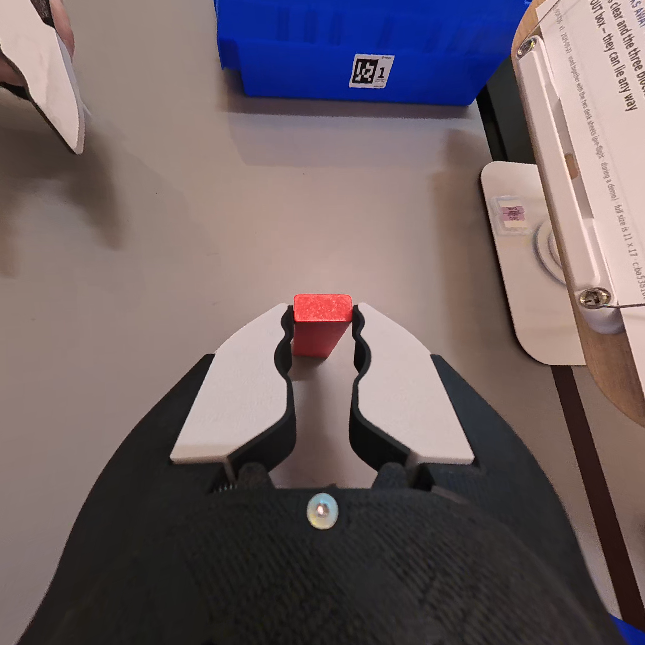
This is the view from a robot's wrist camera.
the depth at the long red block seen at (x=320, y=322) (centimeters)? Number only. 13.4
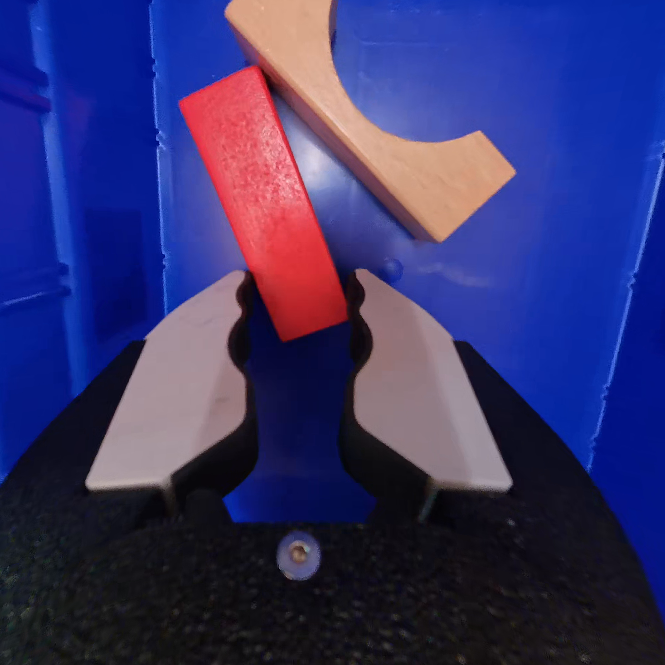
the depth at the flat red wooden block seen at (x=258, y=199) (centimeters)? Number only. 11.7
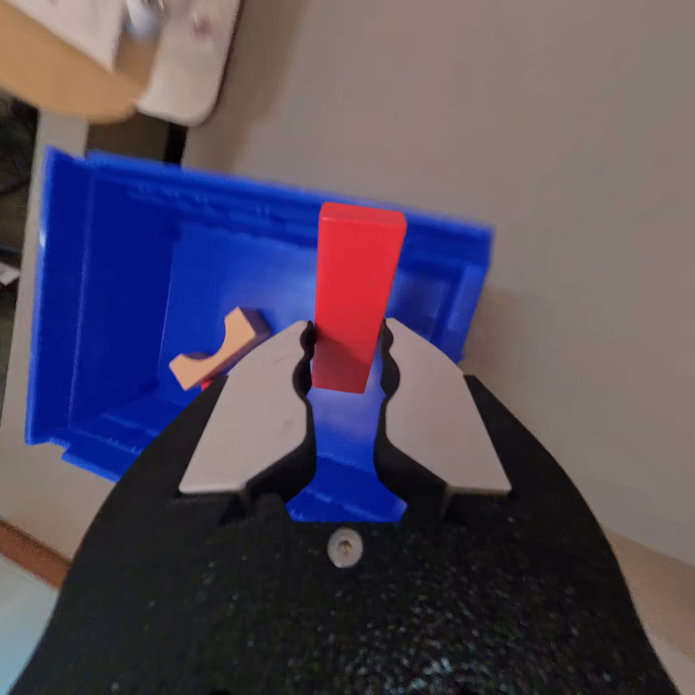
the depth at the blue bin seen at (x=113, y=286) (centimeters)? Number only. 24.6
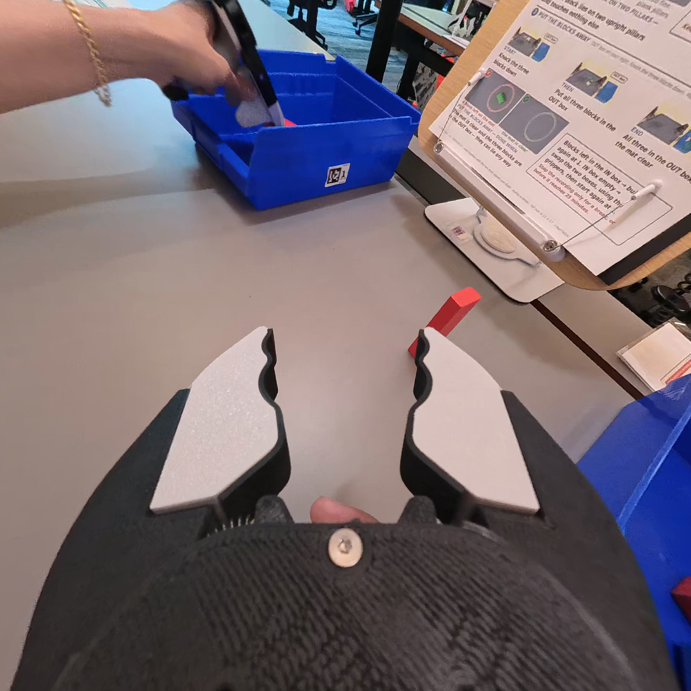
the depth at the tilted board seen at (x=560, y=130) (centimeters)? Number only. 30.8
